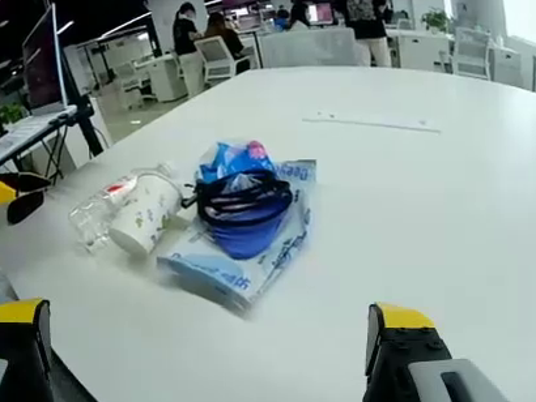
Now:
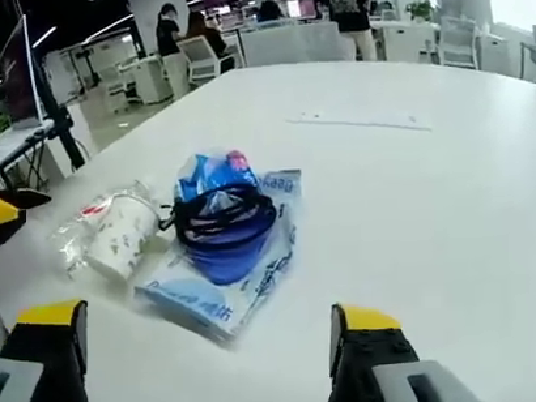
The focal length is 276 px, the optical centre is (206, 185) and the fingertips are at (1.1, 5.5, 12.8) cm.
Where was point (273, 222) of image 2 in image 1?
[289, 205]
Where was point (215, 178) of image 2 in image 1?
[234, 164]
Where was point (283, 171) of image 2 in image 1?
[299, 161]
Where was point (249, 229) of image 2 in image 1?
[267, 209]
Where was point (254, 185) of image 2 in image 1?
[272, 172]
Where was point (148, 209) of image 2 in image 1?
[172, 187]
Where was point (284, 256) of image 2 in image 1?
[299, 235]
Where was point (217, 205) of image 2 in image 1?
[238, 186]
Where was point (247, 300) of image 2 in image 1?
[264, 272]
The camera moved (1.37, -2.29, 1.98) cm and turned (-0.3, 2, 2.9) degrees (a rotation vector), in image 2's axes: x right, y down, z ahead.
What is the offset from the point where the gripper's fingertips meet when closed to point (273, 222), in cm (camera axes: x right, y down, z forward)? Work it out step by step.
Same point in image 1: (289, 205)
Lens distortion: small
Without the rotation = (289, 205) rotated by (0.3, -2, -2.9) degrees = (279, 199)
Disparity in y = 199 - 222 = -23 px
Pixels from centre = 199 - 185 = 14 px
Depth = (focal length × move down - pixels from centre × move ahead) / disparity = (276 × (-2.29) - 14 × 1.98) / (-23) = (-632.04 - 27.72) / (-23) = -659.76 / (-23) = 28.7 cm
Right of the camera ≈ 7.2 cm
Down from the camera ≈ 4.0 cm
Offset = (right, down, depth) - fingertips = (7.2, 4.0, 28.7) - (1.1, 5.5, 12.8) = (6.1, -1.5, 15.9) cm
Between the fingers? no
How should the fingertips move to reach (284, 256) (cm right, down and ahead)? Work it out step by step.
Same point in image 1: (299, 235)
Lens distortion: small
Without the rotation = (299, 235) rotated by (0.3, -2, -2.9) degrees = (291, 228)
Disparity in y = 228 - 256 = -28 px
Pixels from centre = 228 - 185 = 43 px
Depth = (focal length × move down - pixels from centre × move ahead) / disparity = (276 × (-2.29) - 43 × 1.98) / (-28) = (-632.04 - 85.14) / (-28) = -717.18 / (-28) = 25.6 cm
Right of the camera ≈ 7.6 cm
Down from the camera ≈ 7.0 cm
Offset = (right, down, depth) - fingertips = (7.6, 7.0, 25.6) - (1.1, 5.5, 12.8) = (6.5, 1.5, 12.8) cm
Between the fingers? no
